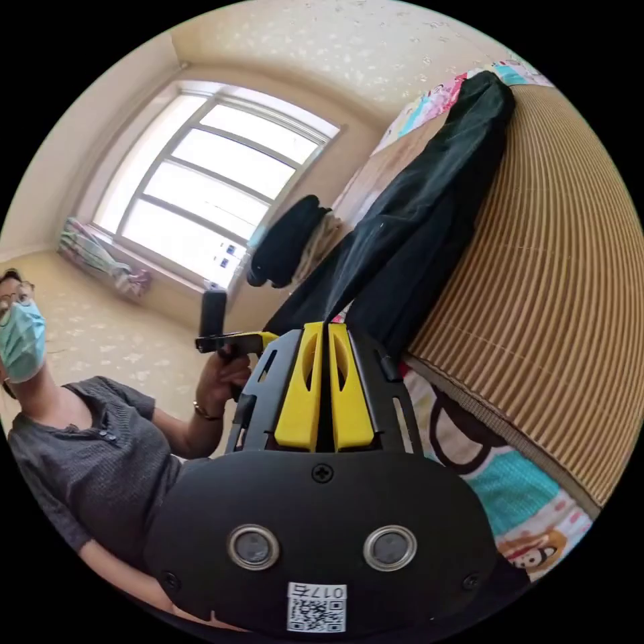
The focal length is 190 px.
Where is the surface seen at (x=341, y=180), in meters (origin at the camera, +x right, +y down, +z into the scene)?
(0.189, -1.245, 1.288)

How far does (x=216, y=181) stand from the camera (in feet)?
4.049

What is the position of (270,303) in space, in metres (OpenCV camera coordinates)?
(-0.431, -0.214, 1.596)

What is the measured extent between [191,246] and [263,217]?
0.718 meters

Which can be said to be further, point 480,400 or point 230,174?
point 230,174

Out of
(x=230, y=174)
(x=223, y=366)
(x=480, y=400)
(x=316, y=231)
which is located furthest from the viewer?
(x=230, y=174)

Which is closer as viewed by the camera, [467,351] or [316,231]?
[467,351]

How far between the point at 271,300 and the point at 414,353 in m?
1.518

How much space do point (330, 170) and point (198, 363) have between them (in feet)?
6.104

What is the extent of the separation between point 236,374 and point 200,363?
120.6cm

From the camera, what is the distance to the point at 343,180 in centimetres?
129.3

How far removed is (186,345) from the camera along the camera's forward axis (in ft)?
4.139

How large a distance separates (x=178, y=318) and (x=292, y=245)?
143.5 centimetres

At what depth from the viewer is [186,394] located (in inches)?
35.48

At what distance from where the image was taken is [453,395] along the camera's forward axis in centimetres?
13.1

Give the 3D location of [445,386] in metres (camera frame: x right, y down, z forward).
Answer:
(0.112, 0.051, 0.140)

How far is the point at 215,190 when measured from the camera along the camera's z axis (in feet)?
4.147

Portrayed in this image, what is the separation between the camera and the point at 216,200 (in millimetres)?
1303

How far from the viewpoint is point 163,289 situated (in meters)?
1.302

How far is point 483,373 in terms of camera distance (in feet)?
0.369

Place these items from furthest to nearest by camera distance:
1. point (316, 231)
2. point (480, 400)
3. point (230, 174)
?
point (230, 174), point (316, 231), point (480, 400)

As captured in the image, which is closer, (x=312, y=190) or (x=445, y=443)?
(x=445, y=443)

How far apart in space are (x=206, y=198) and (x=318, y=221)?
140.1 cm
